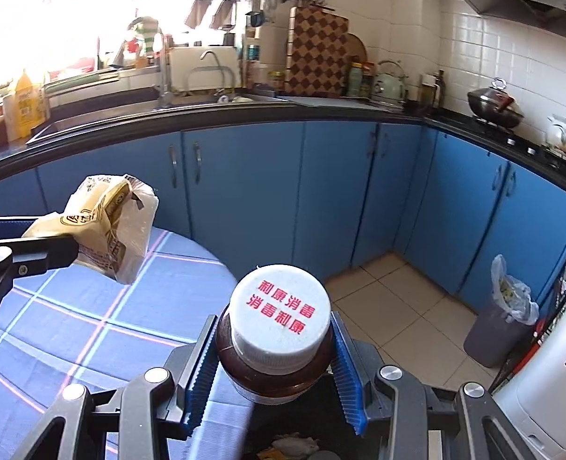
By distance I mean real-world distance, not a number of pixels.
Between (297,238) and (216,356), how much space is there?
0.97 m

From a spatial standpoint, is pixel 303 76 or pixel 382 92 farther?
pixel 382 92

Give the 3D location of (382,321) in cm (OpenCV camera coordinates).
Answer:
(43.1, 38.7, 113.9)

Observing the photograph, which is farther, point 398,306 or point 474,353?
point 398,306

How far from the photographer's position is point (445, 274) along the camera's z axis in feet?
4.15

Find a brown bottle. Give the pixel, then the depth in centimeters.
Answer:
[278, 336], 7.4 centimeters

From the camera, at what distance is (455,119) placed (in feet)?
4.62

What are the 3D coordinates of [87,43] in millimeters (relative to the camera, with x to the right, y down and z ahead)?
(-754, -757, 755)

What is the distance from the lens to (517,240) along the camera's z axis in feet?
2.97

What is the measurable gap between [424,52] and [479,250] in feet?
3.82

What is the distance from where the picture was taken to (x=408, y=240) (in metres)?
1.44

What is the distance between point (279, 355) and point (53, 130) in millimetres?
1051

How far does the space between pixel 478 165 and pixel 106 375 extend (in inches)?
53.15

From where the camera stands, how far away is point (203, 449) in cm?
20.1

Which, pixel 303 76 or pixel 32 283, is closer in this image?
pixel 32 283

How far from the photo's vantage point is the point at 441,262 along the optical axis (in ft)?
4.18

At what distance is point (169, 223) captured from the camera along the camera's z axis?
0.74 meters

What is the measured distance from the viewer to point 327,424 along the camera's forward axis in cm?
40.3
